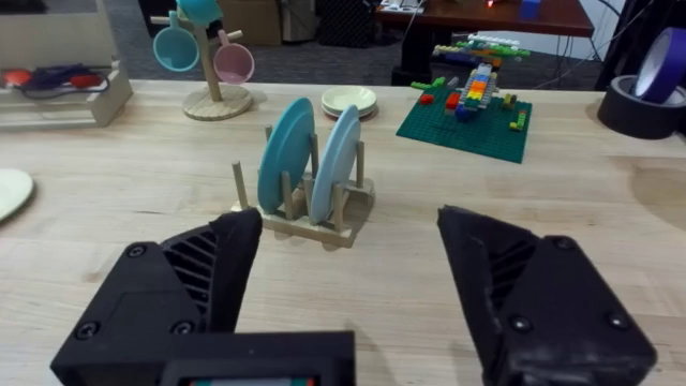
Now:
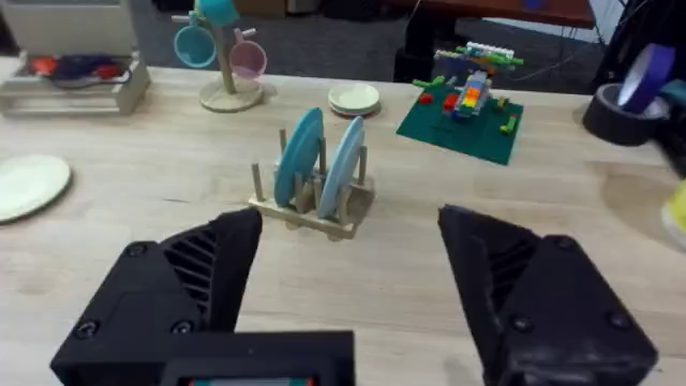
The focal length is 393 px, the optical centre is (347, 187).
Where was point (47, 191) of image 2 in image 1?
[4, 206]
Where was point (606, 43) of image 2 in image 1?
[601, 59]
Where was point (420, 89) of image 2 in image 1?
[420, 91]
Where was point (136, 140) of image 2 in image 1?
[111, 152]
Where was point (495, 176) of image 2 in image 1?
[509, 175]
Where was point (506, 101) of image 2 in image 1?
[513, 98]
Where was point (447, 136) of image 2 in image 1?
[452, 136]
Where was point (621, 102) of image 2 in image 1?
[639, 92]
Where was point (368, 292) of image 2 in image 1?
[370, 307]
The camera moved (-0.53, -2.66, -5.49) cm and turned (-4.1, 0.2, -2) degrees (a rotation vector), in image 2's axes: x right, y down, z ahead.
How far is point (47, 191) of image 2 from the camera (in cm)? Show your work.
In image 1: (4, 206)
Lens distortion: small
With the camera's turn undone = (4, 206) rotated by (4.1, -0.2, 2) degrees = (2, 166)
Parallax in x = 2 - 47 = -45 px
Pixels from centre = 2 - 347 = -345 px
Depth = (focal length * move right - pixels from centre * move ahead) / parallax = (393 * (-0.53) - (-345) * (-5.49)) / (-45) = (-208.29 - 1894.05) / (-45) = -2102.34 / (-45) = 46.7 cm
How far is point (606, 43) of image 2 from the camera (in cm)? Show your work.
In image 1: (601, 59)
Lens distortion: small
With the camera's turn undone = (601, 59) rotated by (4.1, -0.2, 2) degrees = (610, 37)
Parallax in y = 37 - 43 = -6 px, too small to triangulate
Depth ~ 261.1 cm
